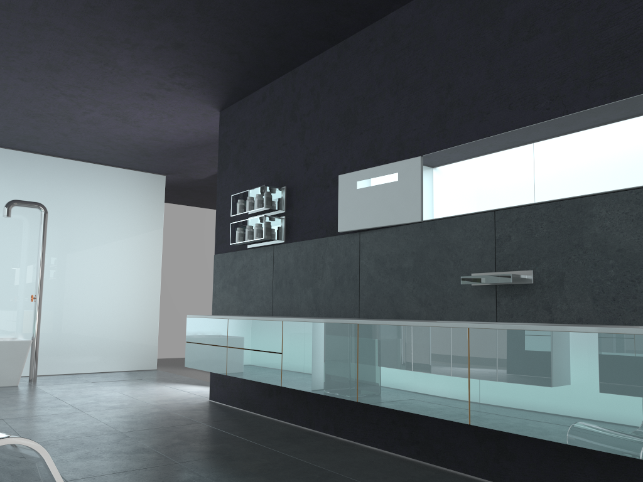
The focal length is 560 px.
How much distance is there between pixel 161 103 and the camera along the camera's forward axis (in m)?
7.18

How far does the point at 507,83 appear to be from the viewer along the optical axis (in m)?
3.93

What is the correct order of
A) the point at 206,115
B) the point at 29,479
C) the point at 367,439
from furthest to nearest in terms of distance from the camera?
the point at 206,115 → the point at 367,439 → the point at 29,479

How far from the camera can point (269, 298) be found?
6.11 metres

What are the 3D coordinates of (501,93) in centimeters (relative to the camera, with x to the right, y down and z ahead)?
(128, -113, 396)

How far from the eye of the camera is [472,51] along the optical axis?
4.19 meters

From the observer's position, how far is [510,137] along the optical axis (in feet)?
12.6

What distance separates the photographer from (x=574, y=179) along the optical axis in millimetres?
3446

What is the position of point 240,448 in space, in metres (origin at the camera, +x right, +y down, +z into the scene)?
(-0.67, 1.62, 4.62)

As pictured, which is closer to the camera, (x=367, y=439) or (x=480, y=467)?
(x=480, y=467)

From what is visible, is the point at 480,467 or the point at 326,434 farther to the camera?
the point at 326,434

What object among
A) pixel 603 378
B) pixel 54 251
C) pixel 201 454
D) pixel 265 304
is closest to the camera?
pixel 603 378

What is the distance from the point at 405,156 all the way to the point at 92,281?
7.29m

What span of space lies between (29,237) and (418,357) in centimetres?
821

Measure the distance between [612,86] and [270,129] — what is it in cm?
388

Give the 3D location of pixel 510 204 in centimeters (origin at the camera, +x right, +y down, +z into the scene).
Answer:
(128, -33, 379)

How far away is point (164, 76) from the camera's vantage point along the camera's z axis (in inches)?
251

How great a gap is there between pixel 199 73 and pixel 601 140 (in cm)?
443

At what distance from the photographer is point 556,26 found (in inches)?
144

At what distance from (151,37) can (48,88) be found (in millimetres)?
2094

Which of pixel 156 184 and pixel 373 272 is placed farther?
pixel 156 184

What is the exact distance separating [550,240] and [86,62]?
16.7ft

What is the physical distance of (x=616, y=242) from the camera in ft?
10.6
